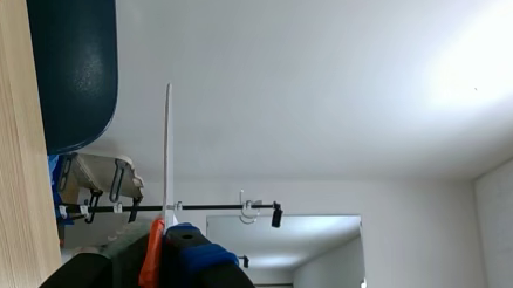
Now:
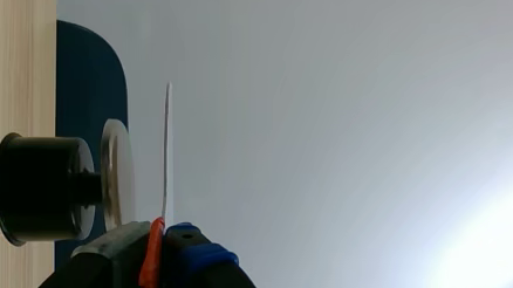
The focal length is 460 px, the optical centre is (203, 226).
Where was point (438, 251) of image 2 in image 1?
[465, 38]
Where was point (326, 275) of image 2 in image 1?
[336, 66]
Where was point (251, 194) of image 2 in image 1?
out of view
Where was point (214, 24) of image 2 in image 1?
out of view
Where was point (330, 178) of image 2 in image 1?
out of view
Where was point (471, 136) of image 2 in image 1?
out of view
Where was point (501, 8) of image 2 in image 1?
out of view
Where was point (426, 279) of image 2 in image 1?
[445, 71]
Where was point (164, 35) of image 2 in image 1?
out of view
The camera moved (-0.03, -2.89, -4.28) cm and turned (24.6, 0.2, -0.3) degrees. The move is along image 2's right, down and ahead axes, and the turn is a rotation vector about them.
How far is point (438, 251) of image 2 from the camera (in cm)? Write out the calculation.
In image 1: (465, 38)
Lens distortion: small
Without the rotation = (465, 38) rotated by (-24.6, -0.2, 0.3) degrees = (444, 246)
Disparity in x = 444 − 438 = 6 px, too small to triangulate
Depth by eye ≈ 154.7 cm
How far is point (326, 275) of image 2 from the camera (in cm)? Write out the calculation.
In image 1: (336, 66)
Lens distortion: small
Without the rotation = (336, 66) rotated by (-24.6, -0.2, 0.3) degrees = (328, 270)
Disparity in y = 270 − 275 = -5 px, too small to triangulate
Depth by eye ≈ 166.4 cm
